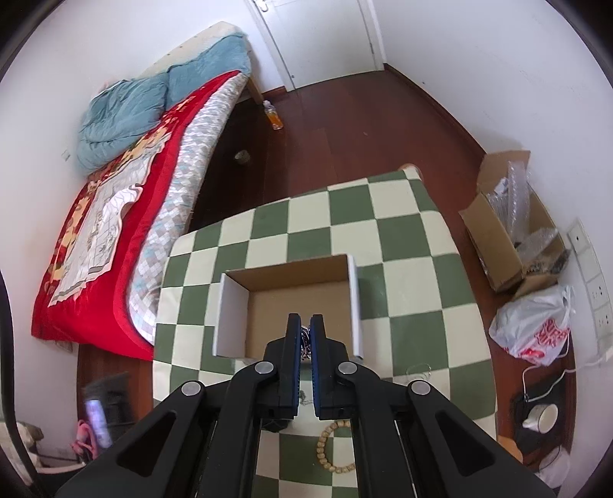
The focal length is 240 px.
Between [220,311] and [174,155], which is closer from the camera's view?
[220,311]

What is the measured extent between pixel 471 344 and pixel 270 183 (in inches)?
43.24

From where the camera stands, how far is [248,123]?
158.7 centimetres

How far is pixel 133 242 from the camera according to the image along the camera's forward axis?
19.07 inches

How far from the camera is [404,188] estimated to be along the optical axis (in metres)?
0.364

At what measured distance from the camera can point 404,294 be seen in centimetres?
29.0

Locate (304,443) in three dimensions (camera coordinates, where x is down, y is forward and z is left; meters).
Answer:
(0.232, 0.236, 0.001)

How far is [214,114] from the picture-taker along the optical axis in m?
0.859

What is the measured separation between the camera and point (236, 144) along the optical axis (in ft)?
4.774

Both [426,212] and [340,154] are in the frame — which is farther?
[340,154]

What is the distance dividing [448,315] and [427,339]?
0.042m

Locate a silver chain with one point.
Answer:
(305, 341)

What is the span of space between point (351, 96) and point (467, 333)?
1692 mm

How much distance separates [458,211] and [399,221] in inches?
21.43

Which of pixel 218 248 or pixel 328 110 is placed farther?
pixel 328 110

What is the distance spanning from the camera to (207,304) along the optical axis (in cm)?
38.0

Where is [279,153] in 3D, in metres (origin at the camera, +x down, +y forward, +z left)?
(-0.609, 1.240, 0.141)

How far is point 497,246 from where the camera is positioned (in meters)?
0.508
